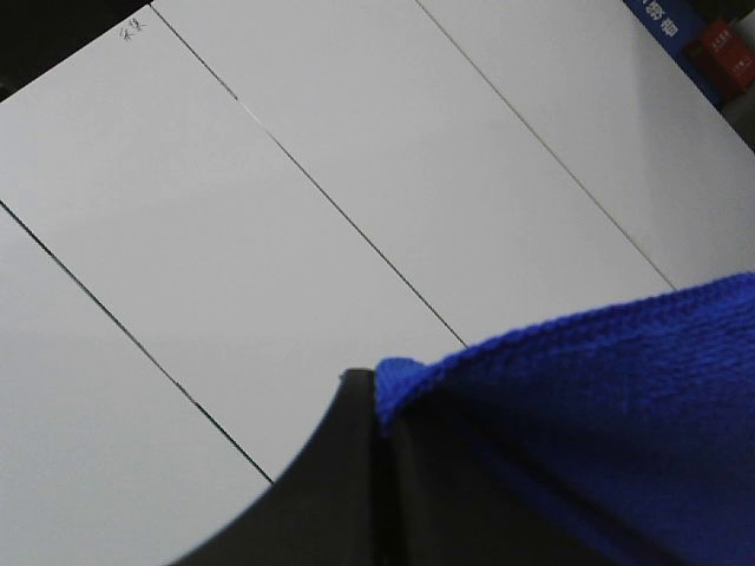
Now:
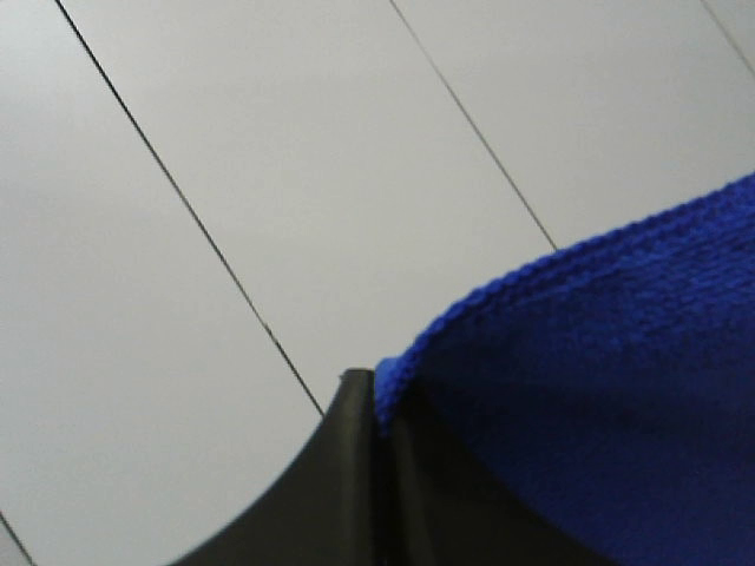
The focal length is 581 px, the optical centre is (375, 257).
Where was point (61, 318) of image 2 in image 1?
[15, 434]
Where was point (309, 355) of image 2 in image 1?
[236, 417]
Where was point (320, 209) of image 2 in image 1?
[224, 296]
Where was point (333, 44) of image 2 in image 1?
[211, 160]
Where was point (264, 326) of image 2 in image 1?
[195, 401]
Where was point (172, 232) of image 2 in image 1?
[101, 341]
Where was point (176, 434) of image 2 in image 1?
[135, 508]
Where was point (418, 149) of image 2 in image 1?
[295, 233]
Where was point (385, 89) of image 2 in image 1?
[260, 189]
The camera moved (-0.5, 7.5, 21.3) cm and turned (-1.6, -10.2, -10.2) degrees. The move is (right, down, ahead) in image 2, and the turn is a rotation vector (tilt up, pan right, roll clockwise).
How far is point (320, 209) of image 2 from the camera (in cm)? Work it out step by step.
Match in image 1: (224, 296)
Lens distortion: small
Without the rotation = (224, 296) rotated by (1.6, 10.2, 10.2) degrees = (327, 261)
Disparity in y = 261 − 209 = 52 px
Pixels from centre = 261 − 257 = 4 px
Depth = (focal length × move down − pixels from centre × move ahead) ÷ disparity = (581 × 7.5 − 4 × 21.3) ÷ 52 = (4357.5 − 85.2) ÷ 52 = 4272.3 ÷ 52 = 82.2 cm
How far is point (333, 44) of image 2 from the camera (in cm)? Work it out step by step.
Match in image 1: (211, 160)
Lens distortion: small
Without the rotation = (211, 160) rotated by (1.6, 10.2, 10.2) degrees = (338, 129)
Disparity in y = 129 − 44 = 85 px
Pixels from centre = 129 − 257 = -128 px
Depth = (focal length × move down − pixels from centre × move ahead) ÷ disparity = (581 × 7.5 − (-128) × 21.3) ÷ 85 = (4357.5 − (-2726.4)) ÷ 85 = 7083.9 ÷ 85 = 83.3 cm
